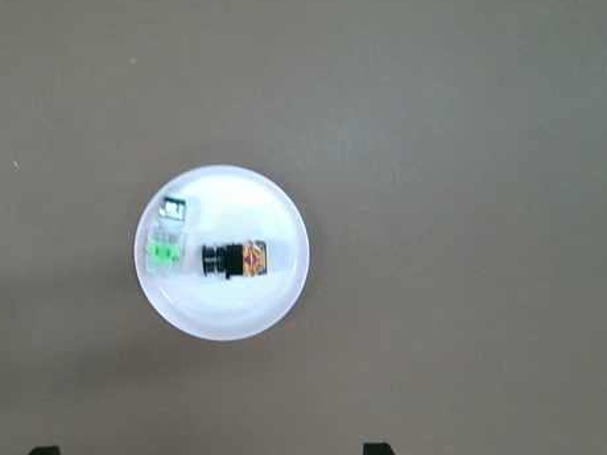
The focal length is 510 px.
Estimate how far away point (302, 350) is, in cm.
56.6
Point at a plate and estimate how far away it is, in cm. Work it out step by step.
Location: (235, 206)
Opposite edges: (221, 165), (221, 339)
Apparent span = 339 - 165 = 174 px
Physical span ≈ 18.6 cm
Distance = focal length · physical span / apparent span = 510 · 18.6 / 174 = 54.5 cm
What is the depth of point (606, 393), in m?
0.559
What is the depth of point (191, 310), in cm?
56.2
